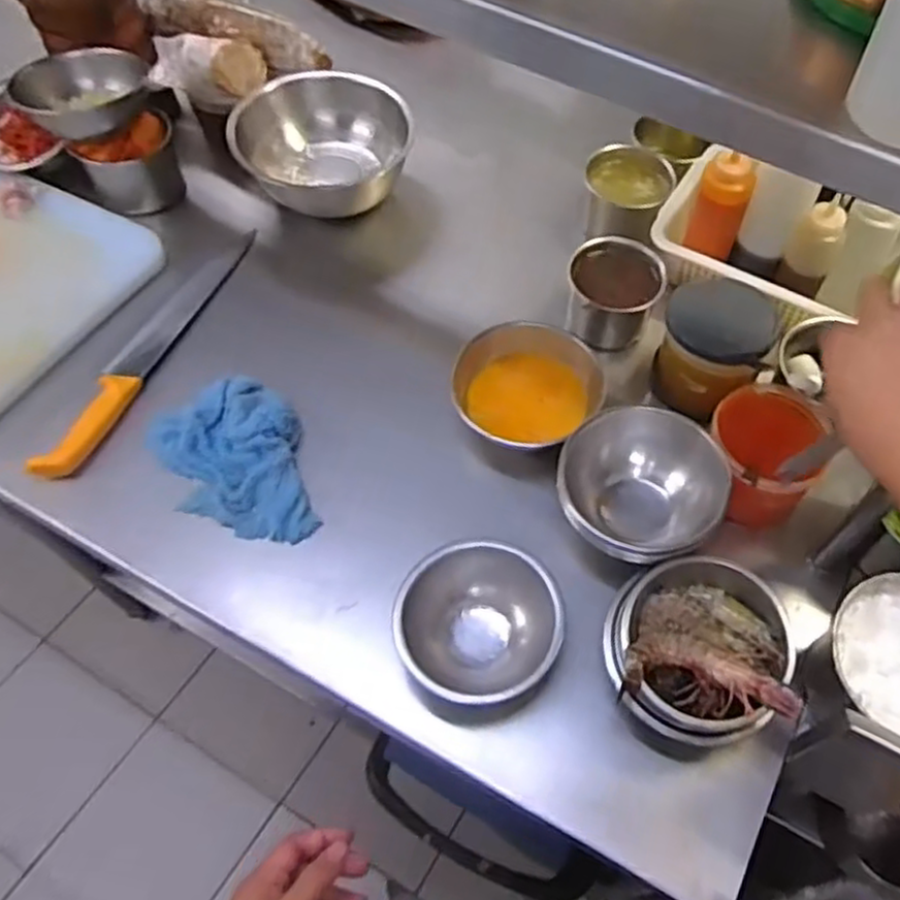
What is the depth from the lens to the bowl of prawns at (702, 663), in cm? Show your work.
Opposite edges: (604, 655), (795, 655)
Real size across the line of sight ≈ 18.3 cm
Size in pixels = 795 - 604 = 191 px
Focal length ≈ 750 px
Depth = focal length * real size / size in pixels = 750 * 18.3 / 191 = 71.9 cm
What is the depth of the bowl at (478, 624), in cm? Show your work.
Opposite edges: (392, 624), (564, 624)
Real size across the line of sight ≈ 16.6 cm
Size in pixels = 564 - 392 = 172 px
Depth = focal length * real size / size in pixels = 750 * 16.6 / 172 = 72.4 cm
